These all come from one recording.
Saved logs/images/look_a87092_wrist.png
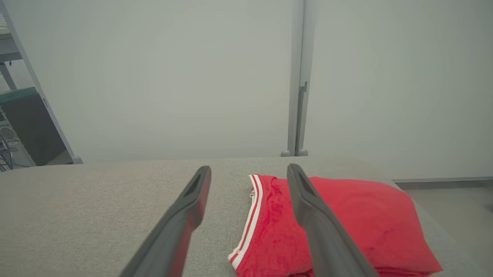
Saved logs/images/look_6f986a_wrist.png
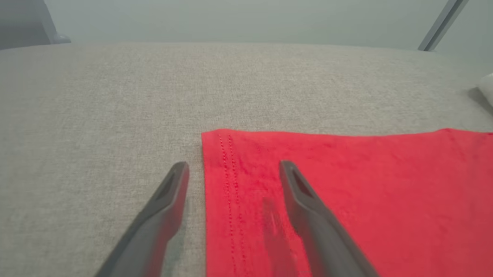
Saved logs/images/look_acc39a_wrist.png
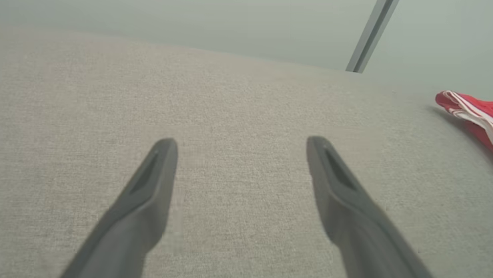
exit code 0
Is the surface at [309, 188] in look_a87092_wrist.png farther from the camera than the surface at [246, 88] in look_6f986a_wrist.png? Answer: no
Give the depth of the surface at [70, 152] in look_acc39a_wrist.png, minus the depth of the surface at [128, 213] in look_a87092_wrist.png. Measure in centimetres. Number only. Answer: -5.5
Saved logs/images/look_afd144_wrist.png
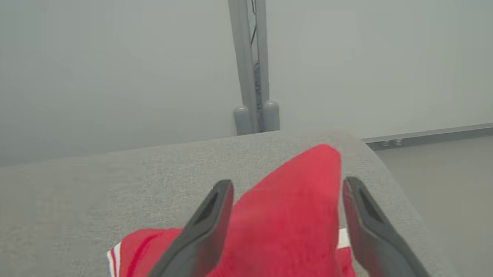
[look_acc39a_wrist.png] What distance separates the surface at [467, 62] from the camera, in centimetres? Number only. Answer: 99.9
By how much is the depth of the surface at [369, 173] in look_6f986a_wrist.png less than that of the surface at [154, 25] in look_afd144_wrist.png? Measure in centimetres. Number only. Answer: 36.6
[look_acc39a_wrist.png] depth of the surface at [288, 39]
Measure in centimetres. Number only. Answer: 81.4
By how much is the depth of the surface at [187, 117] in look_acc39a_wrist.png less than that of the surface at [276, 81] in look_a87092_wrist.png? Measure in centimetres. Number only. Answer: 33.3
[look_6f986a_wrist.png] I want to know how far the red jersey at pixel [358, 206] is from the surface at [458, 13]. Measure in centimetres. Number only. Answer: 76.1
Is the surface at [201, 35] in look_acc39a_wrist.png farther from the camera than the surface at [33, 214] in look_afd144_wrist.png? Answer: yes
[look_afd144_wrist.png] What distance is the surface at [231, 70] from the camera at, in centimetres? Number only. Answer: 59.4
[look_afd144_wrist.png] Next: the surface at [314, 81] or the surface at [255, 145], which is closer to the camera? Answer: surface at [255, 145]
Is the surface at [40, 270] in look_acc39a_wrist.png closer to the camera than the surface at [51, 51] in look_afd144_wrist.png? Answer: yes
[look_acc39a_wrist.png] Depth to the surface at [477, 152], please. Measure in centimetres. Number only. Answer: 43.5
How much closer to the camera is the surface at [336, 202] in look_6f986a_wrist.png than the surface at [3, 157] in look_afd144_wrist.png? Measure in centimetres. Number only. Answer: 53.9
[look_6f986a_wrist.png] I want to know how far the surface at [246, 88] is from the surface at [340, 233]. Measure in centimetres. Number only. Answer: 16.3
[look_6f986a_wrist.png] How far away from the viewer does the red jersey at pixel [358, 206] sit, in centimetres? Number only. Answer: 13.6
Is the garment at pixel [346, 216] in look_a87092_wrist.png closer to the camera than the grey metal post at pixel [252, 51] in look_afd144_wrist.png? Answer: yes
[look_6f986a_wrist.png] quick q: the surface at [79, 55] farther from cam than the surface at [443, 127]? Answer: yes
